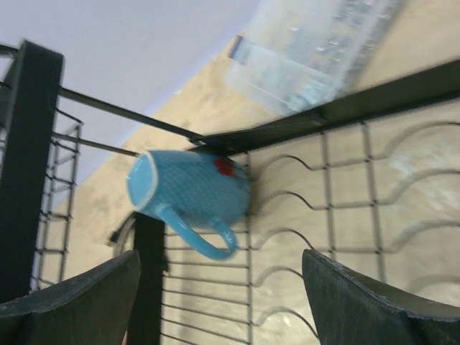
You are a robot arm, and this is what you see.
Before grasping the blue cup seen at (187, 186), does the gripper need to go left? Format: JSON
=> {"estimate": true}
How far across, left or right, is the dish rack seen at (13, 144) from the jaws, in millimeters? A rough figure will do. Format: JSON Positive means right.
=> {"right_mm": -87}
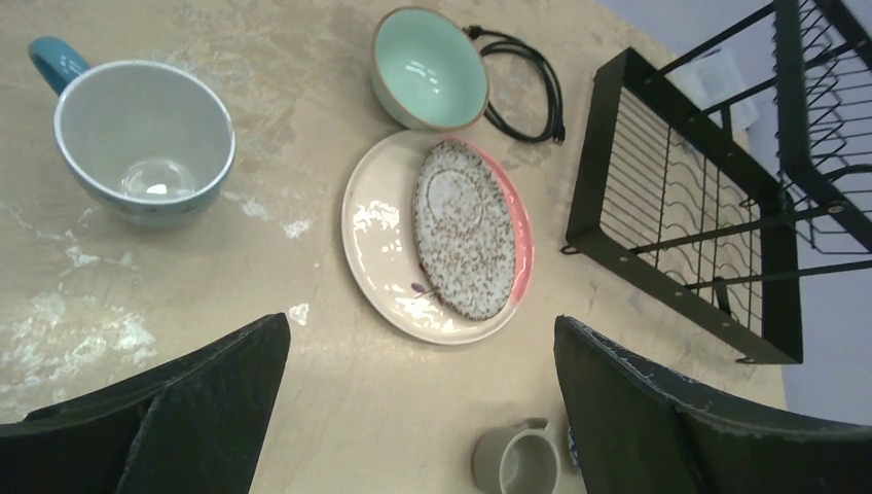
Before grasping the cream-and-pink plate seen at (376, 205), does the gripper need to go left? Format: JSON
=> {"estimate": true}
